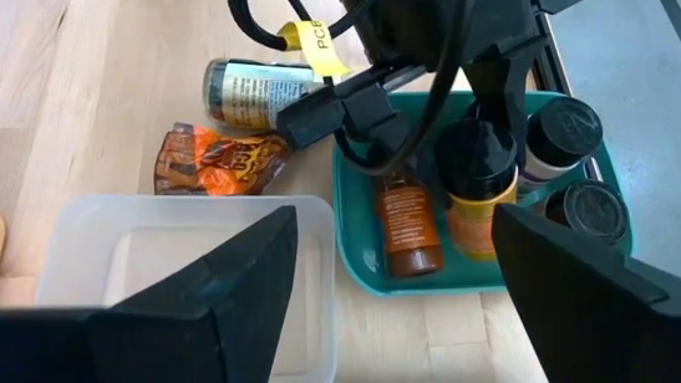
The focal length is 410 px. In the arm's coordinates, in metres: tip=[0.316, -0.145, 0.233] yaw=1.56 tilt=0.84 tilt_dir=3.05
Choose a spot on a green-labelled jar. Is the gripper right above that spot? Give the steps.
Green-labelled jar: pixel (254, 92)
Spot straight below the gripper: (337, 319)
Error right in the picture ≈ -0.075 m
Error up in the picture ≈ 0.163 m
Picture right, in the arm's axes = (cos(yaw), sin(yaw)) = (cos(1.56), sin(1.56)) = (0.011, 1.000)
Picture up, in the arm's axes = (-sin(yaw), cos(yaw)) = (-1.000, 0.011)
Move = error right * picture right + error up * picture up = -0.075 * (0.011, 1.000) + 0.163 * (-1.000, 0.011) = (-0.164, -0.073) m
New position = tip + move = (0.316, -0.145) + (-0.164, -0.073) = (0.152, -0.218) m
Distance to move = sqrt((-0.164)^2 + (-0.073)^2) = 0.180 m
Lined up (within 0.02 m)? 0.180 >= 0.02, so no
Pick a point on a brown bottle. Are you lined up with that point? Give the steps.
Brown bottle: pixel (405, 228)
Spot straight below the gripper: (337, 319)
Error right in the picture ≈ 0.046 m
Error up in the picture ≈ 0.061 m
Picture right, in the arm's axes = (cos(yaw), sin(yaw)) = (cos(1.56), sin(1.56)) = (0.011, 1.000)
Picture up, in the arm's axes = (-sin(yaw), cos(yaw)) = (-1.000, 0.011)
Move = error right * picture right + error up * picture up = 0.046 * (0.011, 1.000) + 0.061 * (-1.000, 0.011) = (-0.060, 0.047) m
New position = tip + move = (0.316, -0.145) + (-0.060, 0.047) = (0.256, -0.098) m
Distance to move = sqrt((-0.060)^2 + 0.047^2) = 0.076 m
Lined up (within 0.02 m)? 0.076 >= 0.02, so no
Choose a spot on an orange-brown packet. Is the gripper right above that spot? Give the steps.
Orange-brown packet: pixel (216, 166)
Spot straight below the gripper: (337, 319)
Error right in the picture ≈ -0.105 m
Error up in the picture ≈ 0.116 m
Picture right, in the arm's axes = (cos(yaw), sin(yaw)) = (cos(1.56), sin(1.56)) = (0.011, 1.000)
Picture up, in the arm's axes = (-sin(yaw), cos(yaw)) = (-1.000, 0.011)
Move = error right * picture right + error up * picture up = -0.105 * (0.011, 1.000) + 0.116 * (-1.000, 0.011) = (-0.117, -0.104) m
New position = tip + move = (0.316, -0.145) + (-0.117, -0.104) = (0.199, -0.249) m
Distance to move = sqrt((-0.117)^2 + (-0.104)^2) = 0.157 m
Lined up (within 0.02 m)? 0.157 >= 0.02, so no
